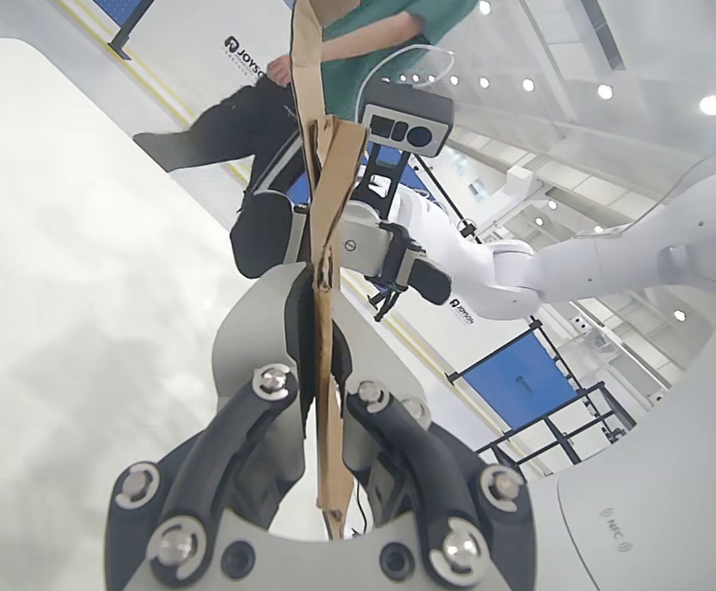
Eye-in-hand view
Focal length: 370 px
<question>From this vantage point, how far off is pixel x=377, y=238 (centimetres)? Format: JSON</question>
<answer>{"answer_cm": 28.6}</answer>
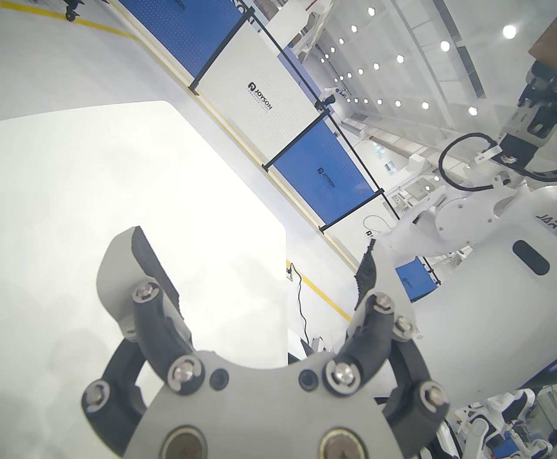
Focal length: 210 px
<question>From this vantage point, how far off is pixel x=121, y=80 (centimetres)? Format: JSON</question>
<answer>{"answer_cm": 163.8}</answer>
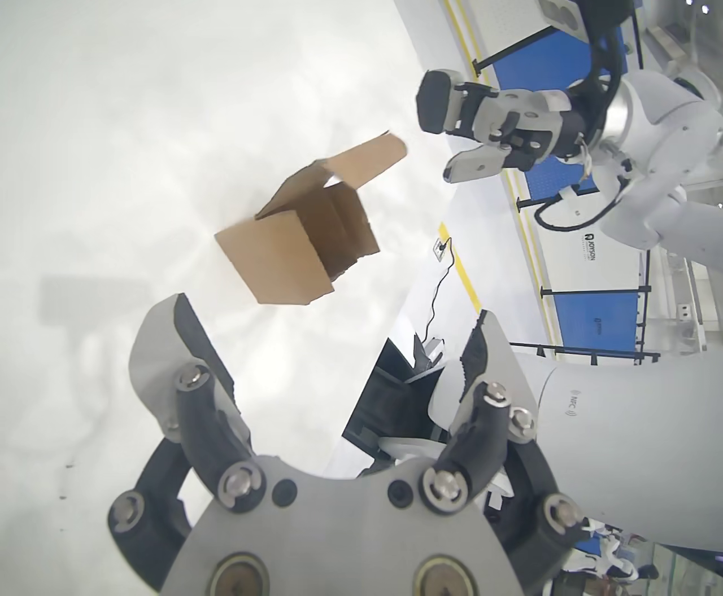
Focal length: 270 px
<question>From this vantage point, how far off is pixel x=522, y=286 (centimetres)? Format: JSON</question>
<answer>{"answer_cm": 301.8}</answer>
